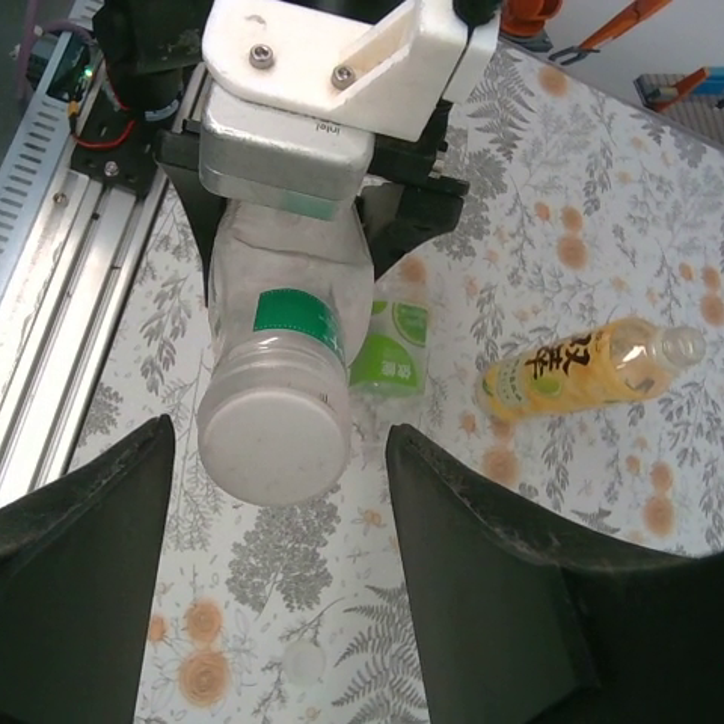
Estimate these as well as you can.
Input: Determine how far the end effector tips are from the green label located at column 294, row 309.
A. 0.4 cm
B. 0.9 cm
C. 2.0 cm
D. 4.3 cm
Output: D. 4.3 cm
